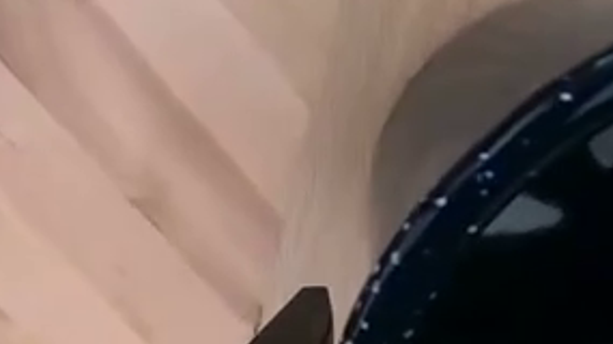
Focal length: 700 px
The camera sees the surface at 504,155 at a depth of 65 mm.
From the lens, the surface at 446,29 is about 143 mm away.
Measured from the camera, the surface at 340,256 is 159 mm away.
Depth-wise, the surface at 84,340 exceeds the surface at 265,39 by 49 mm.
